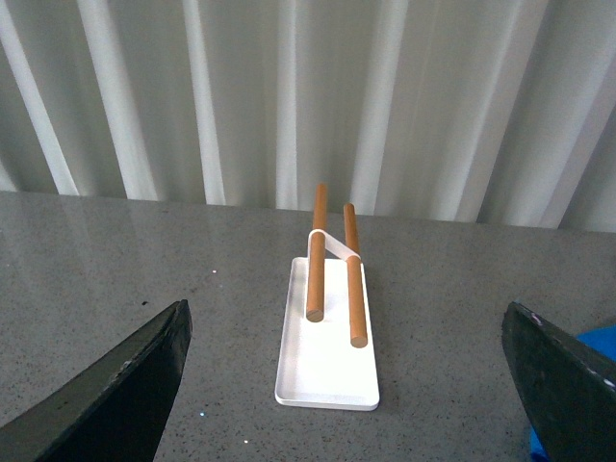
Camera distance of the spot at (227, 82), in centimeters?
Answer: 62.4
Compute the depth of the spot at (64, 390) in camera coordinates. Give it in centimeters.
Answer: 6.7
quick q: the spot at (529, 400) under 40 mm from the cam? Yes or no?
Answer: No
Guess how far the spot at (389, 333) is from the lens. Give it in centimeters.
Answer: 48.1
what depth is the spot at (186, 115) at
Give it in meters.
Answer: 0.690
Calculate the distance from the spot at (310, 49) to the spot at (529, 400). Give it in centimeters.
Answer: 58.7
